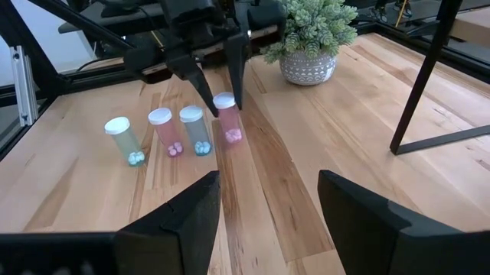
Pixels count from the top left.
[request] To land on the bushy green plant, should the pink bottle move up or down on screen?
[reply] up
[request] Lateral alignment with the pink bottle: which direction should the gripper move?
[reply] left
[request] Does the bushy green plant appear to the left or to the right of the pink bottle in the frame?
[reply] right
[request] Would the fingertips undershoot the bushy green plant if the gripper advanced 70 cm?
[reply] no
